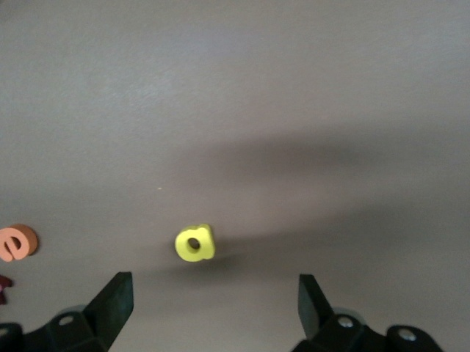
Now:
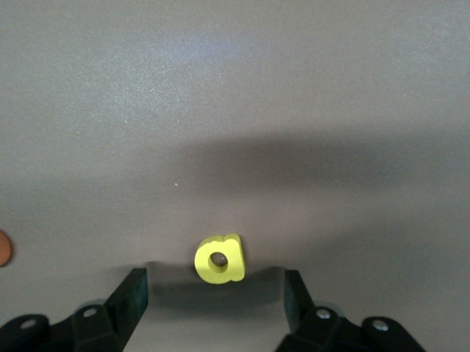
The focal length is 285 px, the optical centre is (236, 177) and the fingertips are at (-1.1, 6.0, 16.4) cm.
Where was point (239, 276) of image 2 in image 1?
[209, 255]
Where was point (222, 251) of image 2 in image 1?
[195, 237]
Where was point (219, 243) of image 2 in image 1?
[193, 230]
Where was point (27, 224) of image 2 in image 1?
[48, 222]
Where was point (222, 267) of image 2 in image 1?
[197, 249]
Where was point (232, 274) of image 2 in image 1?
[204, 254]
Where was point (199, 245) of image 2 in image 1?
[179, 232]
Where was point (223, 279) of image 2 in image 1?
[197, 258]
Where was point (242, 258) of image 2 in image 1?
[212, 242]
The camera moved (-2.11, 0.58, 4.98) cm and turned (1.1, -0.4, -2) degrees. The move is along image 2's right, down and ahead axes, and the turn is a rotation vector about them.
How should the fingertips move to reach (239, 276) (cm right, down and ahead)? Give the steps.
Match in image 1: (209, 255)
Lens distortion: small
Corrected for the turn = (209, 255) rotated by (-1.1, 0.4, 2) degrees = (208, 260)
Shift in x = 208 - 239 = -31 px
Pixels from centre = 208 - 236 = -28 px
Depth = (focal length · move right - pixels from centre · move ahead) / shift = (285 · (-2.11) - (-28) · 4.98) / (-31) = (-601.35 - (-139.44)) / (-31) = -461.91 / (-31) = 14.9 cm
Right of the camera = (x - centre x) · depth / focal length = (239 - 236) · 14.9 / 285 = 0.2 cm
Down from the camera = (y - centre y) · depth / focal length = (276 - 177) · 14.9 / 285 = 5.2 cm
From the fingertips = (right, down, depth) - fingertips = (0.2, 5.2, 14.9) - (-1.1, 6.0, 16.4) = (1.3, -0.8, -1.5) cm
If I closed now, would that point be between the fingertips? yes
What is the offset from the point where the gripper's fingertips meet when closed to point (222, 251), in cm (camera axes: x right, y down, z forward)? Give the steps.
Match in image 1: (195, 237)
Lens distortion: small
Corrected for the turn = (195, 237) rotated by (-1.1, 0.4, 2) degrees = (195, 241)
Shift in x = 195 - 222 = -27 px
Pixels from centre = 195 - 236 = -41 px
Depth = (focal length · move right - pixels from centre · move ahead) / shift = (285 · (-2.11) - (-41) · 4.98) / (-27) = (-601.35 - (-204.18)) / (-27) = -397.17 / (-27) = 14.7 cm
Right of the camera = (x - centre x) · depth / focal length = (222 - 236) · 14.7 / 285 = -0.7 cm
Down from the camera = (y - centre y) · depth / focal length = (251 - 177) · 14.7 / 285 = 3.8 cm
From the fingertips = (right, down, depth) - fingertips = (-0.7, 3.8, 14.7) - (-1.1, 6.0, 16.4) = (0.4, -2.2, -1.7) cm
If I closed now, would that point be between the fingertips? no
